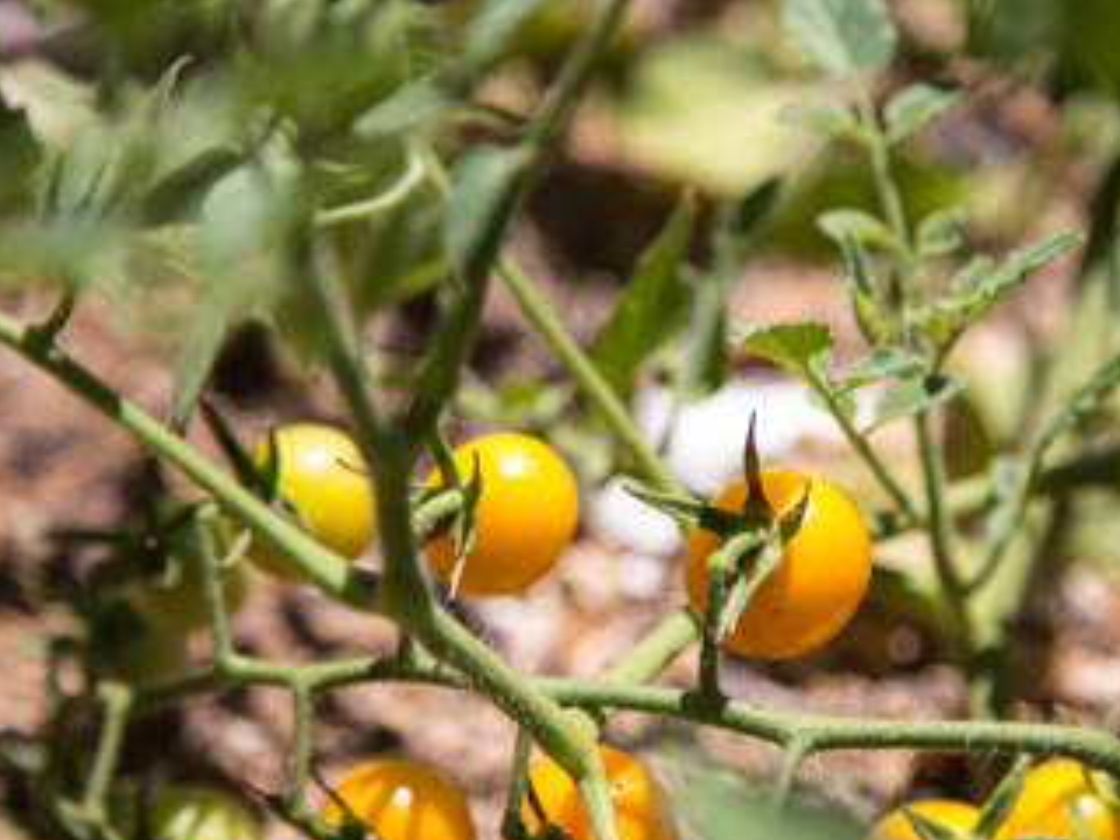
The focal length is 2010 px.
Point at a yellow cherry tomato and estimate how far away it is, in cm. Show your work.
Position in the image: (803, 568)
Edge pixels: (747, 652), (834, 488)
Size in the image = √((834 − 747)² + (652 − 488)²) = 186 px
Actual size ≈ 2.0 cm
Distance from the camera = focal length × actual size ÷ size in the image = 2010 × 2.0 ÷ 186 = 21.6 cm
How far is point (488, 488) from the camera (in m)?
0.22
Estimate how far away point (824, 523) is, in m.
0.21
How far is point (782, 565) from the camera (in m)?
0.21
